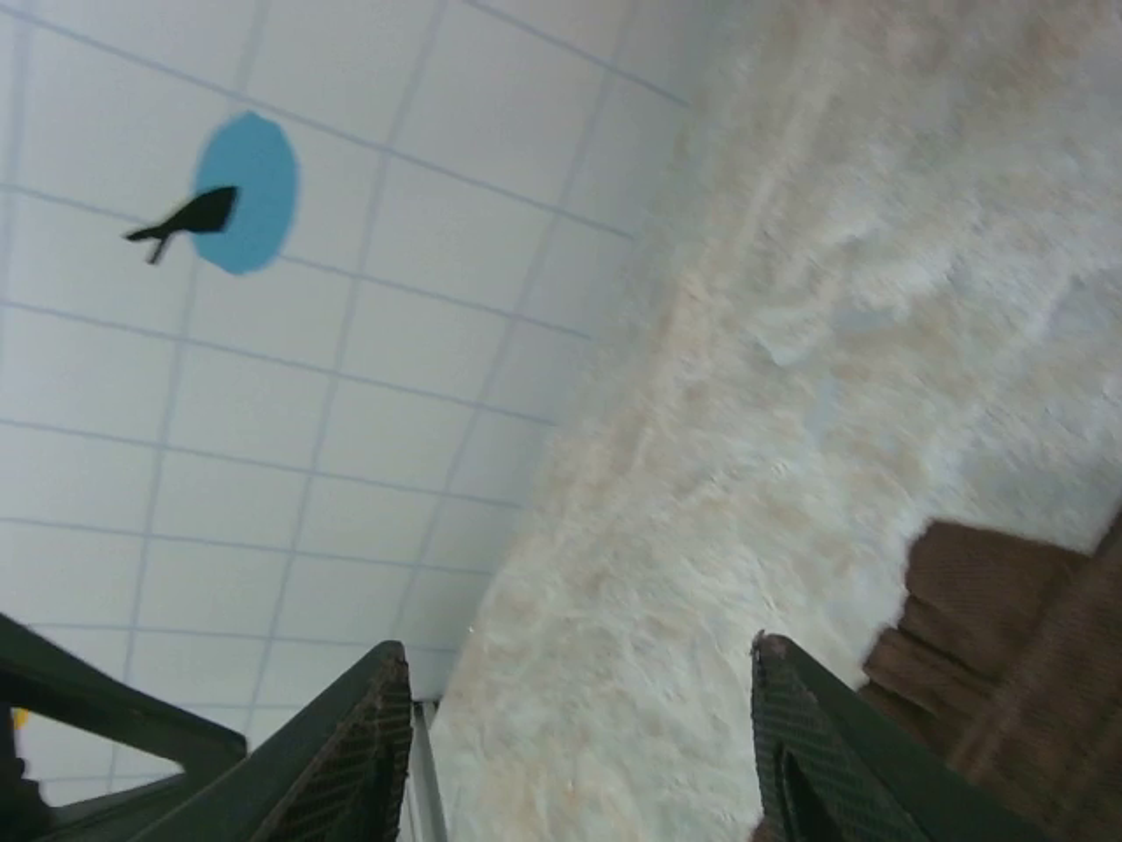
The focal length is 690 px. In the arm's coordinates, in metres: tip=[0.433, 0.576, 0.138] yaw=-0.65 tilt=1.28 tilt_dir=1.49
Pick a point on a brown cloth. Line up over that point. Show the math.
Brown cloth: pixel (1000, 662)
Spot straight below the gripper: (1007, 705)
Gap right in the image ~ 0.000 m
Gap up in the image ~ 0.009 m
Image right, in the arm's axes = (cos(yaw), sin(yaw)) = (cos(-0.65), sin(-0.65)) = (0.796, -0.605)
Image up, in the arm's axes = (-sin(yaw), cos(yaw)) = (0.605, 0.796)
Move = gap right * image right + gap up * image up = 0.000 * (0.796, -0.605) + 0.009 * (0.605, 0.796) = (0.005, 0.007) m
Goal = tip + move = (0.433, 0.576) + (0.005, 0.007) = (0.438, 0.583) m
Length of the move = sqrt(0.005**2 + 0.007**2) = 0.009 m
Lined up before moving (within 0.02 m)? 0.009 < 0.02, so yes
